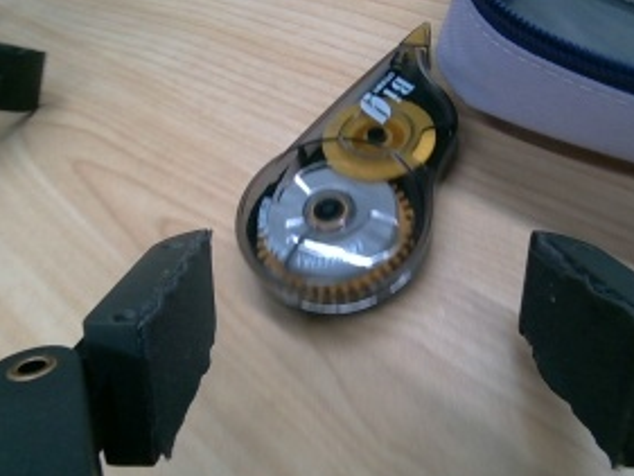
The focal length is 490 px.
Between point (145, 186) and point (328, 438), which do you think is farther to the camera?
point (145, 186)

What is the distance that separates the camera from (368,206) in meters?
0.12

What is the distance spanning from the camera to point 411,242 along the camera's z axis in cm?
12.0

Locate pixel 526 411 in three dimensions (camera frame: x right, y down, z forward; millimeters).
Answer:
(44, 36, 101)

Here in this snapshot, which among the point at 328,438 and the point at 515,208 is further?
the point at 515,208

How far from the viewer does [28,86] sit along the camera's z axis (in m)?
0.18

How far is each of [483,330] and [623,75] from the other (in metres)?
0.06

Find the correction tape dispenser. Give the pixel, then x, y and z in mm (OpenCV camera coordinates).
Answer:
(348, 222), at (8, -4, 120)

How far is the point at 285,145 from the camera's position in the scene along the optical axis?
0.16 m

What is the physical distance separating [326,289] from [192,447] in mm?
47

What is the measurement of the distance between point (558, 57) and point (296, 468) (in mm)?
101

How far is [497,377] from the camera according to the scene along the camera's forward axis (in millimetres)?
106

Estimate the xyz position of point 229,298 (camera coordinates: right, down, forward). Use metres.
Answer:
(-0.023, 0.016, 0.131)

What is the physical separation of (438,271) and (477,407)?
3.3 centimetres

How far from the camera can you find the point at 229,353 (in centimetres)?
12.2

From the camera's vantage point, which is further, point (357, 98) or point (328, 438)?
point (357, 98)

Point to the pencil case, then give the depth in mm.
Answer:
[630,86], 92 mm

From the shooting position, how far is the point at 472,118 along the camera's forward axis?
0.15 metres

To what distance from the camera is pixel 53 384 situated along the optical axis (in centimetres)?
6.1
